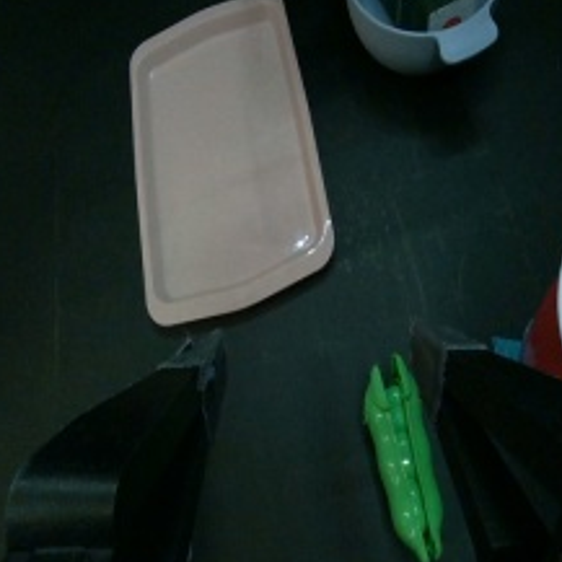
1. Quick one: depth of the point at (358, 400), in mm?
256 mm
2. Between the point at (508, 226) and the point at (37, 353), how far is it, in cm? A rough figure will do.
35 cm
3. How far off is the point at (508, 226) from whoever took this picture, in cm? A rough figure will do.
27 cm
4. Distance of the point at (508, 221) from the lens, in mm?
272 mm
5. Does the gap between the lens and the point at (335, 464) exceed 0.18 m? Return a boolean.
True
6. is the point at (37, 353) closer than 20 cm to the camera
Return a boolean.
False
